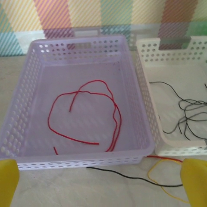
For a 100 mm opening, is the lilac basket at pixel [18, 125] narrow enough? no
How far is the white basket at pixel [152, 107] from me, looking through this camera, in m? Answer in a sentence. In camera coordinates, the white basket at pixel [152, 107] has a depth of 0.310 m.
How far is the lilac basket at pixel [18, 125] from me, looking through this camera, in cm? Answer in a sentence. From where the picture was taken, the lilac basket at pixel [18, 125] is about 34.0 cm away.
